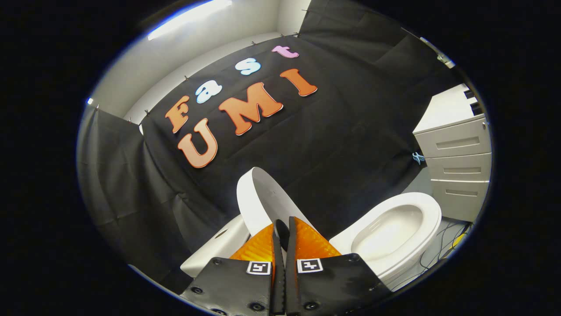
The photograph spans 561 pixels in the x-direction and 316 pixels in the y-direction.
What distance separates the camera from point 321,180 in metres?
0.88

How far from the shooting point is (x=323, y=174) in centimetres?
88.5

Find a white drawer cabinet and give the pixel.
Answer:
[460, 166]

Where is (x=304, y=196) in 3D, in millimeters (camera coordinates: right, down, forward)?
(124, 234, 875)

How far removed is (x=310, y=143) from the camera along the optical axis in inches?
35.15

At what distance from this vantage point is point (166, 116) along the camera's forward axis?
2.941ft

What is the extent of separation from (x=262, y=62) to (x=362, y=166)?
4.158 feet

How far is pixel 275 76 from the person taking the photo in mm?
930

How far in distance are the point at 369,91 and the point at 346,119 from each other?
471mm

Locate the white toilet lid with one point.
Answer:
(262, 197)

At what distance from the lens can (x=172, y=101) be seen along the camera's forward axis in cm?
90.2

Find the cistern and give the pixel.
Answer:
[219,248]

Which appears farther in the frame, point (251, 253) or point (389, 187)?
point (389, 187)

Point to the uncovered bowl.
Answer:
(385, 232)

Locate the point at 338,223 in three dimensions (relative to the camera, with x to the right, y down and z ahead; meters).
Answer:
(0.373, 0.475, 0.876)

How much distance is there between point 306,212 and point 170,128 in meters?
1.31

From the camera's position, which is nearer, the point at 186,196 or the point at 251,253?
the point at 251,253

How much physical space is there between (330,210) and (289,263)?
903 millimetres

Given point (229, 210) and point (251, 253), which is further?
point (229, 210)

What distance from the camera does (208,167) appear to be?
891mm

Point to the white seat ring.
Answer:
[431, 219]

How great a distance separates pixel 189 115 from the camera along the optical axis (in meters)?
0.89
